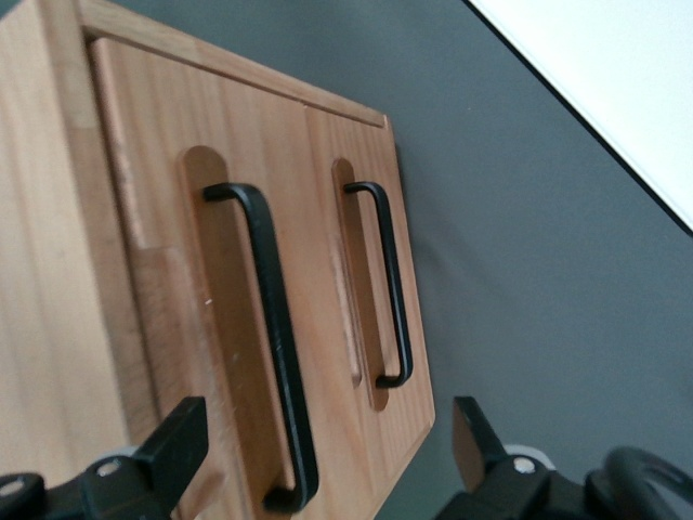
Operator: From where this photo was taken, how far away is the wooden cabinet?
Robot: about 17.1 cm
